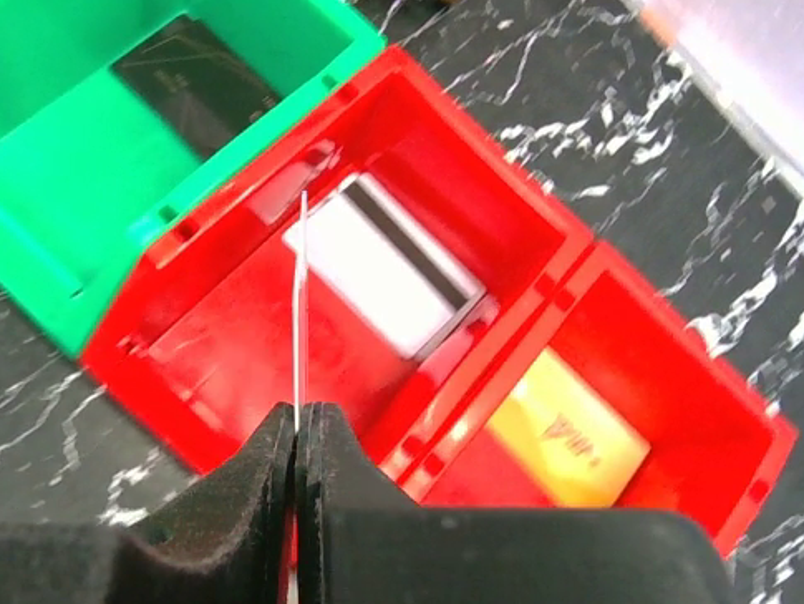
[request] How long would the white credit card at (370, 251) be if I held it up to a ruler?
[reply] Around 91 millimeters
[request] For this image, determine the depth of the black VIP card at (189, 77).
[reply] Around 333 millimeters
[request] Roughly how far is the black VIP card at (189, 77) from the green bin at (9, 128) in the actual scene?
[reply] Around 91 millimeters
